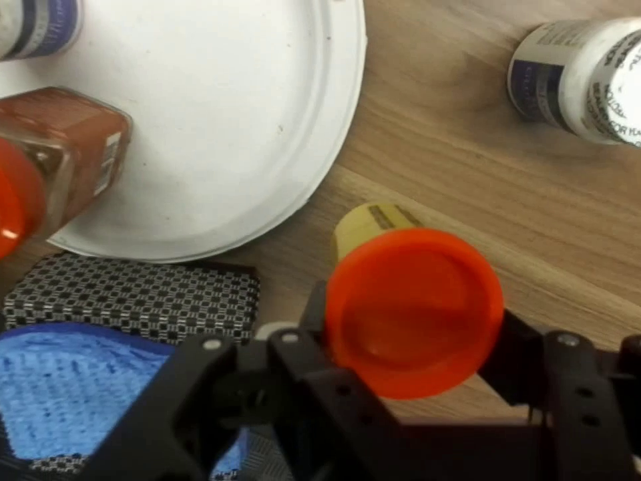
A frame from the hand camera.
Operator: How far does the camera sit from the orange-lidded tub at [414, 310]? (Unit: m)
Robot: 0.140 meters
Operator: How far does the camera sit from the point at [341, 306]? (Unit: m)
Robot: 0.134 meters
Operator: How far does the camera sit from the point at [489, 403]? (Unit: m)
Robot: 0.330 meters
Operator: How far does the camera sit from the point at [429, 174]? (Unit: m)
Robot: 0.266 meters
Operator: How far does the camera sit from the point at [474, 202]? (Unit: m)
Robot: 0.273 meters
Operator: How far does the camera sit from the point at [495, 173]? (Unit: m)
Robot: 0.267 meters
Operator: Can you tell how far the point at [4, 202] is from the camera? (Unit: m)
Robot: 0.148 meters
